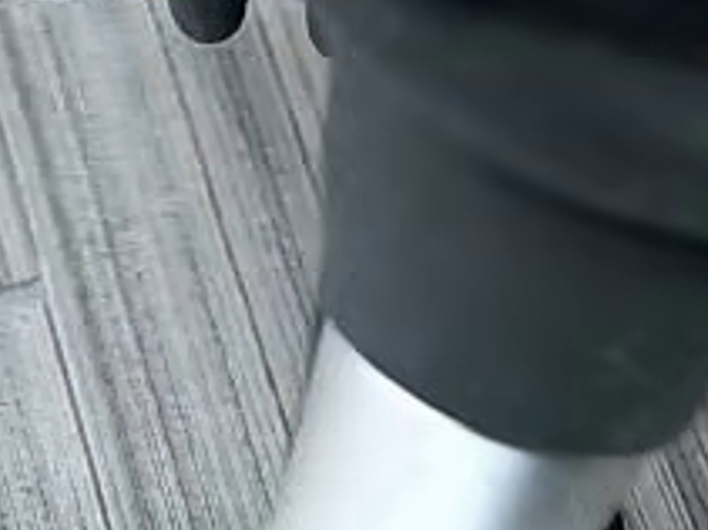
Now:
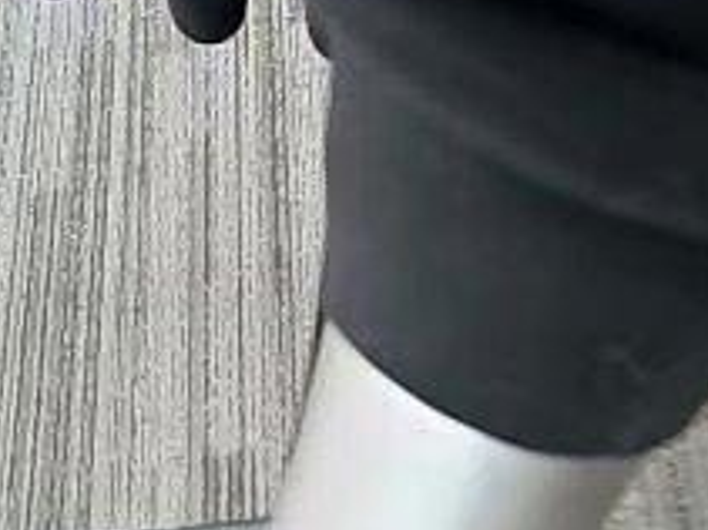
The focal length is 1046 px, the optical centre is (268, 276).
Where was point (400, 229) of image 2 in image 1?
on the gripper
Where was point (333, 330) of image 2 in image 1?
on the gripper
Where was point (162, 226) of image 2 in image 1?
out of view
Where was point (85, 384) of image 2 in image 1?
out of view
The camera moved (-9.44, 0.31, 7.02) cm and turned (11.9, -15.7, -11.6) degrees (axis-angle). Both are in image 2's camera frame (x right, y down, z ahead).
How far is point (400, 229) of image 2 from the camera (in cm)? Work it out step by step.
Same point in image 1: it moves with the camera, so can't triangulate
Depth by eye ≈ 6.6 cm
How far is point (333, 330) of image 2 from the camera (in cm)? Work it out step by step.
Same point in image 1: it moves with the camera, so can't triangulate
Depth by eye ≈ 7.6 cm
